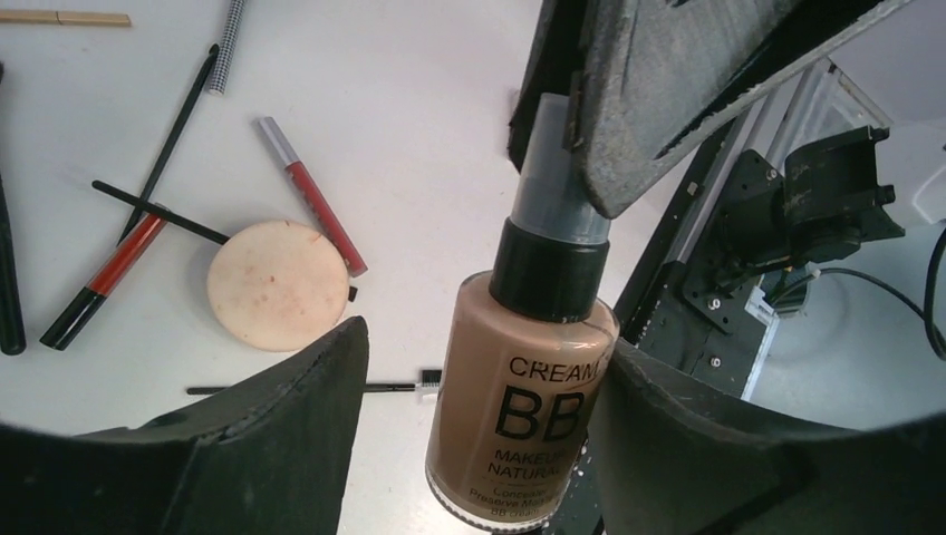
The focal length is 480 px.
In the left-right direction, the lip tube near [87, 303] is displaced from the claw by 23.2 centimetres to the left.
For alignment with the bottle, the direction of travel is right.
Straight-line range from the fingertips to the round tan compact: 21.1 centimetres.
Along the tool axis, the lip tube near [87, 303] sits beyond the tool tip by 8.5 centimetres.
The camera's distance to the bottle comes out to 9.4 centimetres.
